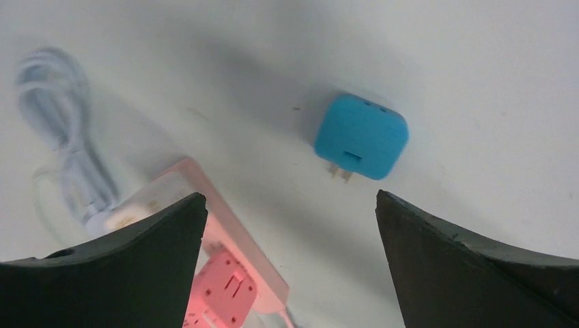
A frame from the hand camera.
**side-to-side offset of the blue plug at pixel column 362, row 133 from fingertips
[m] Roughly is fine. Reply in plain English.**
0.06 metres right to line up with the blue plug at pixel column 362, row 133.

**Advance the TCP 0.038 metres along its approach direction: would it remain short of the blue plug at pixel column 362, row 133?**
Yes

